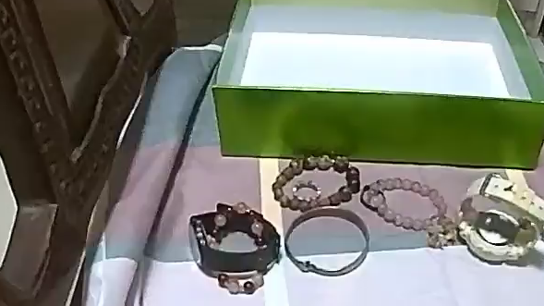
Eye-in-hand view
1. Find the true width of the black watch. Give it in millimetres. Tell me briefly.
Just about 65 mm.
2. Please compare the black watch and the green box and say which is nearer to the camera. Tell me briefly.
I'd say the black watch.
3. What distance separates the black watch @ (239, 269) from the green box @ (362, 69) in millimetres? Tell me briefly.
They're about 268 mm apart.
